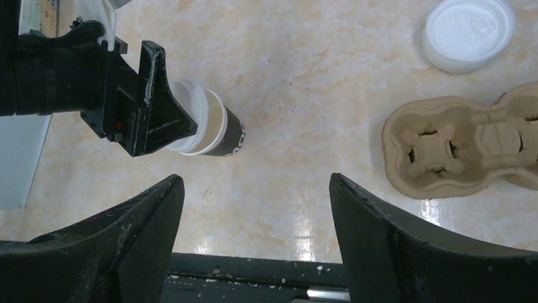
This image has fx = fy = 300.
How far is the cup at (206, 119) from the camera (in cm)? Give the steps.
Actual span ≈ 8.1 cm
Edges: (204, 154), (209, 89)
Span in pixels = √((209 − 204)² + (154 − 89)²) = 65 px
Distance from the camera = focal length × actual span ÷ span in pixels = 300 × 8.1 ÷ 65 = 37.4 cm
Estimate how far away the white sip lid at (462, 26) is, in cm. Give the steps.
Actual span ≈ 9.1 cm
Edges: (440, 4), (493, 57)
Span in pixels = √((493 − 440)² + (57 − 4)²) = 75 px
Distance from the camera = focal length × actual span ÷ span in pixels = 300 × 9.1 ÷ 75 = 36.4 cm
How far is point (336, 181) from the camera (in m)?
0.137
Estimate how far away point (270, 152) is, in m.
0.462
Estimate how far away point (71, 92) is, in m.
0.239
